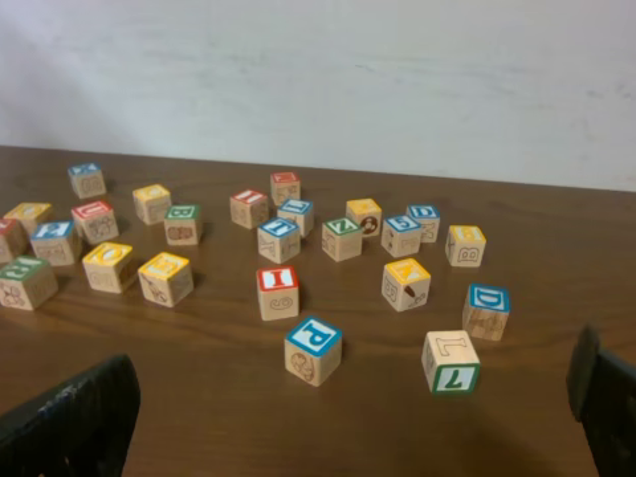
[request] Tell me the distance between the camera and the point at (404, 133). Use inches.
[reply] 22.9
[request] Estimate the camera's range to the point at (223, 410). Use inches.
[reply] 11.1
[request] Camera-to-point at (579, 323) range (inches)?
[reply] 13.8
